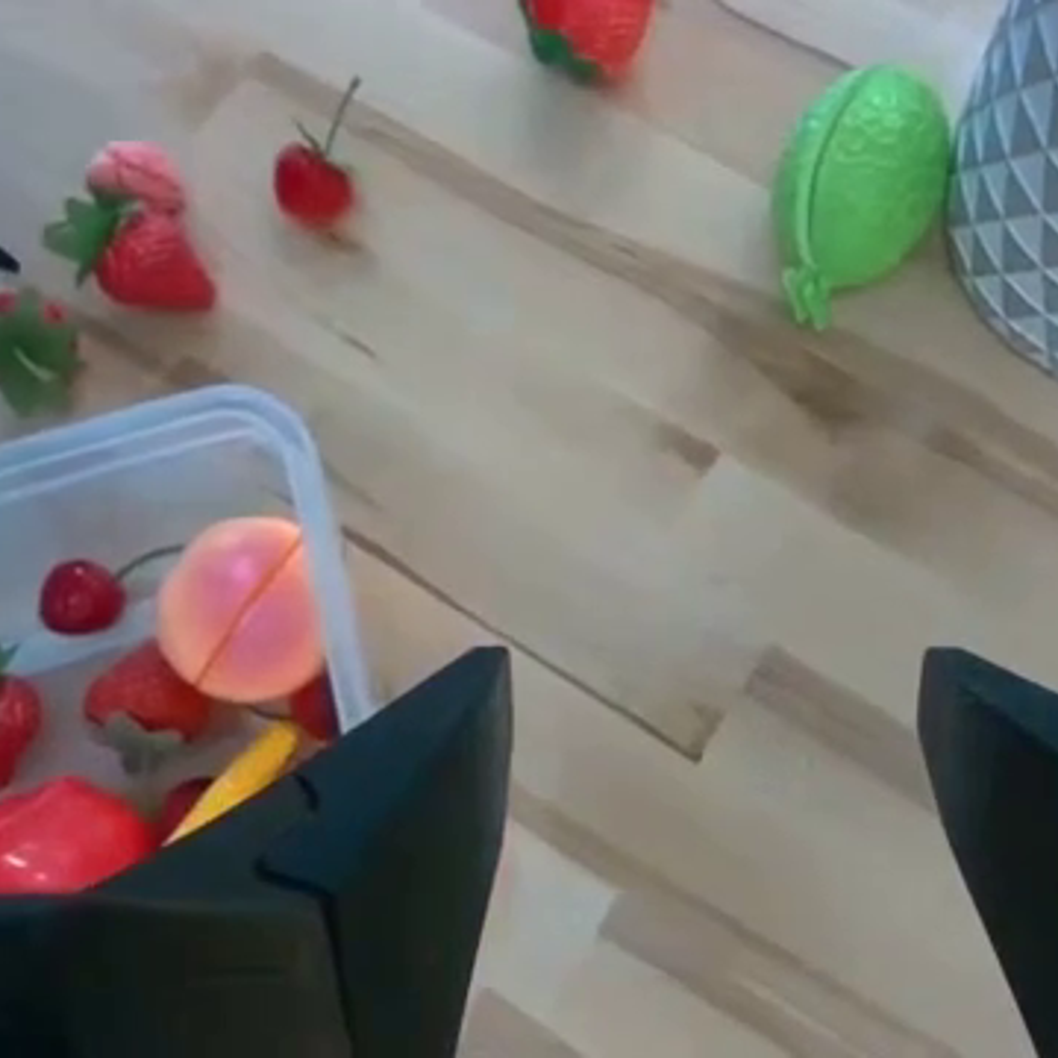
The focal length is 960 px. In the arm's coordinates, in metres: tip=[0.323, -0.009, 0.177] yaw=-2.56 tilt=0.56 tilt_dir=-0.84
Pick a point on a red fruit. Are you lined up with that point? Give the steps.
Red fruit: pixel (57, 836)
Where the gripper would land: (744, 707)
Error right in the picture ≈ -0.181 m
Error up in the picture ≈ -0.034 m
Picture right, in the arm's axes = (cos(yaw), sin(yaw)) = (cos(-2.56), sin(-2.56)) = (-0.836, -0.549)
Picture up, in the arm's axes = (-sin(yaw), cos(yaw)) = (0.549, -0.836)
Move = error right × picture right + error up × picture up = -0.181 × (-0.836, -0.549) + (-0.034) × (0.549, -0.836) = (0.133, 0.128) m
New position = tip + move = (0.323, -0.009) + (0.133, 0.128) = (0.456, 0.119) m
Length of the move = √(0.133² + 0.128²) = 0.185 m
Lined up (within 0.02 m)? 0.185 ≥ 0.02, so no
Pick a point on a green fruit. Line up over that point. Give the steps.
Green fruit: pixel (862, 177)
Where the gripper would land: (744, 707)
Error right in the picture ≈ 0.038 m
Error up in the picture ≈ 0.156 m
Picture right, in the arm's axes = (cos(yaw), sin(yaw)) = (cos(-2.56), sin(-2.56)) = (-0.836, -0.549)
Picture up, in the arm's axes = (-sin(yaw), cos(yaw)) = (0.549, -0.836)
Move = error right × picture right + error up × picture up = 0.038 × (-0.836, -0.549) + 0.156 × (0.549, -0.836) = (0.054, -0.151) m
New position = tip + move = (0.323, -0.009) + (0.054, -0.151) = (0.377, -0.160) m
Length of the move = √(0.054² + (-0.151)²) = 0.160 m
Lined up before moving (within 0.02 m)? 0.160 ≥ 0.02, so no
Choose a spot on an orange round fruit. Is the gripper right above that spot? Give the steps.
Orange round fruit: pixel (239, 615)
Where the gripper would land: (744, 707)
Error right in the picture ≈ -0.136 m
Error up in the picture ≈ 0.024 m
Picture right, in the arm's axes = (cos(yaw), sin(yaw)) = (cos(-2.56), sin(-2.56)) = (-0.836, -0.549)
Picture up, in the arm's axes = (-sin(yaw), cos(yaw)) = (0.549, -0.836)
Move = error right × picture right + error up × picture up = -0.136 × (-0.836, -0.549) + 0.024 × (0.549, -0.836) = (0.127, 0.055) m
New position = tip + move = (0.323, -0.009) + (0.127, 0.055) = (0.450, 0.046) m
Length of the move = √(0.127² + 0.055²) = 0.138 m
Lined up (within 0.02 m)? 0.138 ≥ 0.02, so no
